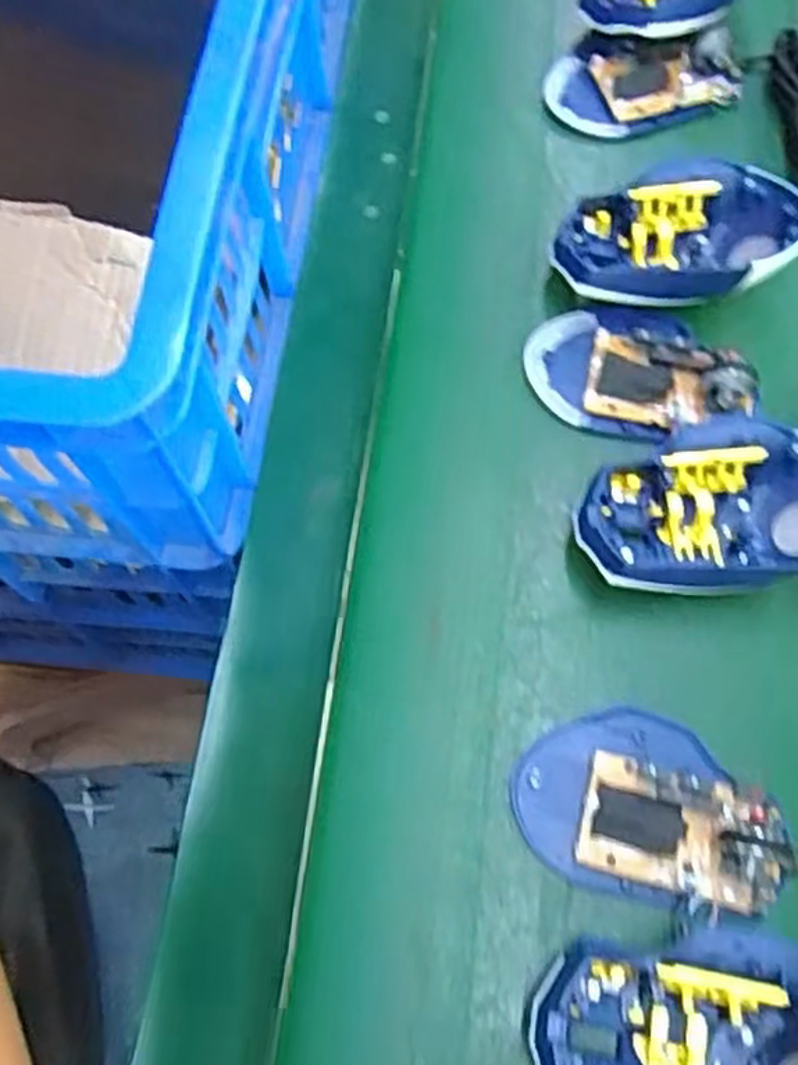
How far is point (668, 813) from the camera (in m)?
0.350
